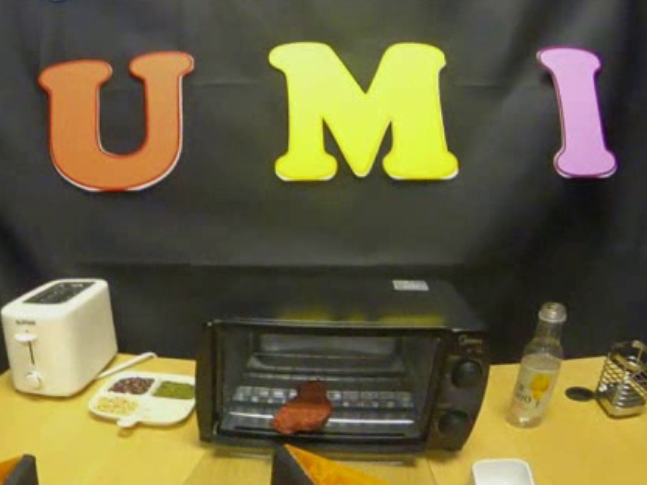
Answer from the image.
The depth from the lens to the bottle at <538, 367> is 59.5cm.
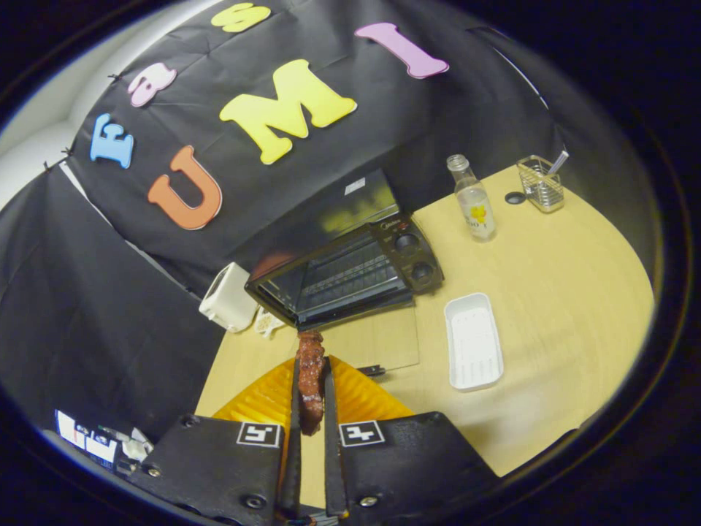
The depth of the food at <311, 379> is 9.8cm.
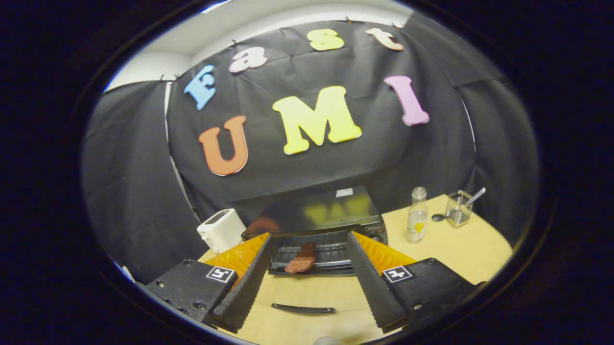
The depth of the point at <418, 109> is 52.4cm.
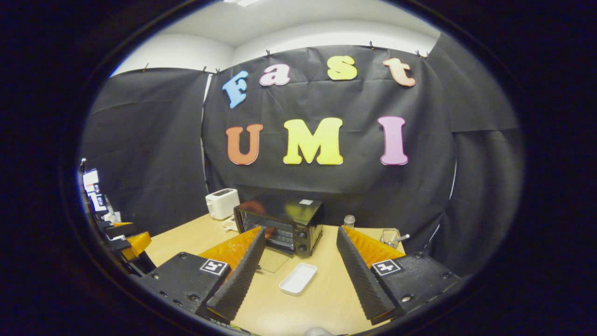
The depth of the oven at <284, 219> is 49.6cm.
